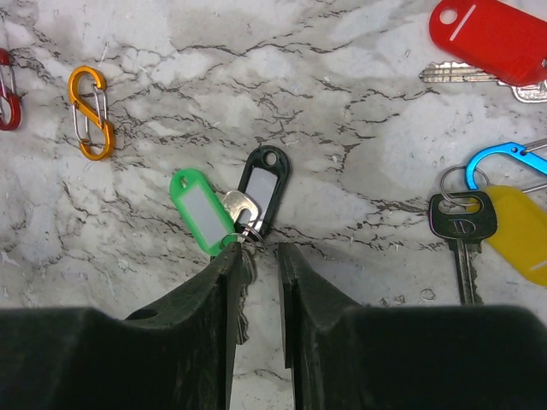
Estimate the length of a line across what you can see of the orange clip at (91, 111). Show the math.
Actual span ≈ 5.1 cm
Edges: (84, 65), (99, 160)
Span in the image = √((99 - 84)² + (160 - 65)²) = 96 px
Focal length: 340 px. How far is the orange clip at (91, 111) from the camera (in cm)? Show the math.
Depth = focal length · actual span / span in the image = 340 · 5.1 / 96 = 18.1 cm
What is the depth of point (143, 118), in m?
0.179
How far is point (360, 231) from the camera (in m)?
0.152
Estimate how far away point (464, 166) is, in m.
0.135
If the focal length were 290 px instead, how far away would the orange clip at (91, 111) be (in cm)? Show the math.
Depth = focal length · actual span / span in the image = 290 · 5.1 / 96 = 15.4 cm
